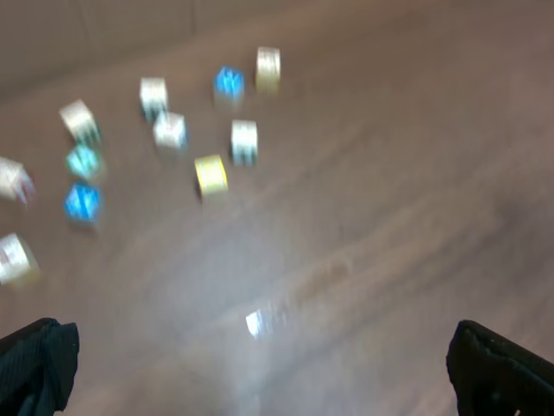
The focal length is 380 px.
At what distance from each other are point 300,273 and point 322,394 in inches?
4.75

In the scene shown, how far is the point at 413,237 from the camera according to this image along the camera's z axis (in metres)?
0.453

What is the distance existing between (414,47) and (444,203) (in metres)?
0.269

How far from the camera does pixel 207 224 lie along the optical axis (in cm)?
42.0

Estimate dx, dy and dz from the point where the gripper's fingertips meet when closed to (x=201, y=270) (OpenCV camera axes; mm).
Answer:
(-73, 33, 302)

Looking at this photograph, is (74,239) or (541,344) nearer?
(74,239)

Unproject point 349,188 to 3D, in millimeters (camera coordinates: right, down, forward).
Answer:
(87, -23, 468)

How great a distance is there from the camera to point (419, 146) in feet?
1.685

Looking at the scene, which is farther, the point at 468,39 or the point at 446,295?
the point at 468,39

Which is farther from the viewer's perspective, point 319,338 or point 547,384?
point 319,338

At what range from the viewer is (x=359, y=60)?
567 mm

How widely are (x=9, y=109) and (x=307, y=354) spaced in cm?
46.2

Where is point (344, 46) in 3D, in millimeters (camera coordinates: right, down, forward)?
(101, -243, 574)

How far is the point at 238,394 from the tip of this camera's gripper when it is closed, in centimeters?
29.6

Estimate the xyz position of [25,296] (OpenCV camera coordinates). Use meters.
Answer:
(-0.253, 0.089, 0.357)

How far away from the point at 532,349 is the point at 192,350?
1.178 feet

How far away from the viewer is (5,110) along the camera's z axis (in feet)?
1.458

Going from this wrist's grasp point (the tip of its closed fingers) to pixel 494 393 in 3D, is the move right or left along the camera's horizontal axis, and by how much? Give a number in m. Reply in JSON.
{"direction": "right", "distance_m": 0.054}

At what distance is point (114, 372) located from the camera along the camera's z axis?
1.125 ft

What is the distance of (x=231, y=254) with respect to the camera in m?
0.410

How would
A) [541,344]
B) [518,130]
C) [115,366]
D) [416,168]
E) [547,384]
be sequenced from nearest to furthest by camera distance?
[547,384]
[115,366]
[541,344]
[416,168]
[518,130]

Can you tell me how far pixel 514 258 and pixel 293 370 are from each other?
0.295 metres

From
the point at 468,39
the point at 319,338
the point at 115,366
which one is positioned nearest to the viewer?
the point at 115,366

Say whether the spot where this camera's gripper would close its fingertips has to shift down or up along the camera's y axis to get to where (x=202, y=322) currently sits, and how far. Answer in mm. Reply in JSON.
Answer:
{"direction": "down", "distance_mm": 82}

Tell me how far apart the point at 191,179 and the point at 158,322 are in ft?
0.547

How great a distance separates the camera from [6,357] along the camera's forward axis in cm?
6.9

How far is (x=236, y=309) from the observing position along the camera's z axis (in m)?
0.386
